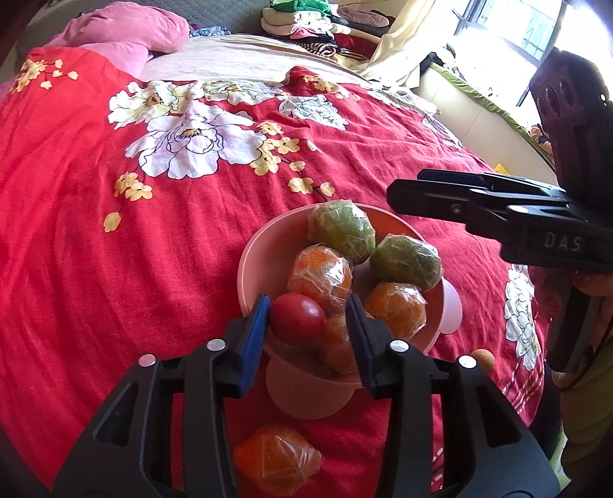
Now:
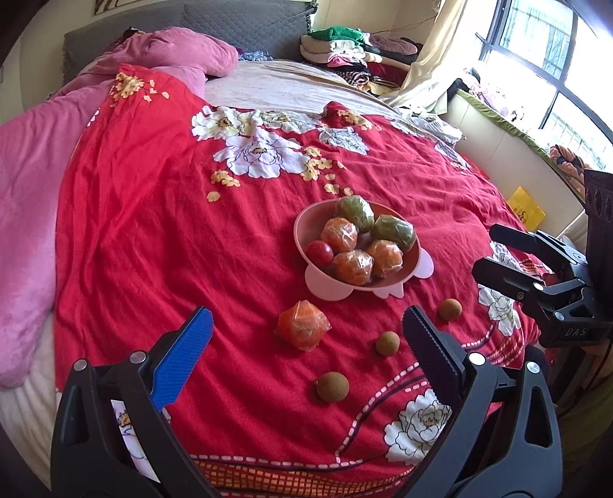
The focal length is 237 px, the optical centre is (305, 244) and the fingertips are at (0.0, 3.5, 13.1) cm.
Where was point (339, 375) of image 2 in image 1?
out of view
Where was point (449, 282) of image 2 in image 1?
[476, 321]
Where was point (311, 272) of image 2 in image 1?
[277, 374]
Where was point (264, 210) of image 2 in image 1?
[188, 240]
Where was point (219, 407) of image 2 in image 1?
out of view
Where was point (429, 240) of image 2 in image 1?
[449, 261]
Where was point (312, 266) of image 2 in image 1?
[278, 361]
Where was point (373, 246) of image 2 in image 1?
[381, 297]
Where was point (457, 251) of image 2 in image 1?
[482, 273]
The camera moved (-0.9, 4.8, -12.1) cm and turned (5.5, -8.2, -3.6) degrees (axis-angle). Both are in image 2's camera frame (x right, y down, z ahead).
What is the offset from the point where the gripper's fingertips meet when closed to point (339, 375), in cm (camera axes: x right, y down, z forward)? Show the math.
In image 1: out of view, so can't triangulate
Depth by eye ≈ 16.8 cm
Right of the camera ≈ 2.7 cm
Down from the camera ≈ 10.5 cm
Offset = (right, down, depth) − fingertips = (2.7, 10.5, 16.8) − (0.0, 3.5, 13.1) = (2.7, 7.0, 3.7) cm
Between the fingers? no
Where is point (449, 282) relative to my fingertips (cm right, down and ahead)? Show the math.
In image 1: (476, 321)
Lens distortion: too large to triangulate
Depth by eye ≈ 25.4 cm
Right of the camera ≈ 17.9 cm
Down from the camera ≈ 4.7 cm
Offset = (right, down, depth) − fingertips = (17.9, 4.7, 25.4) − (0.0, 3.5, 13.1) = (17.9, 1.2, 12.3) cm
Between the fingers? no
